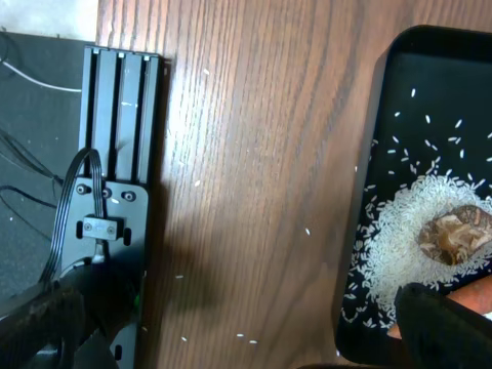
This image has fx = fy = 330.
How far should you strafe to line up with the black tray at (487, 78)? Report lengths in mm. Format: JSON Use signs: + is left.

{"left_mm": -202}

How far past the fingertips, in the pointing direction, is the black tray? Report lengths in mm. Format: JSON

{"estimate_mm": 210}

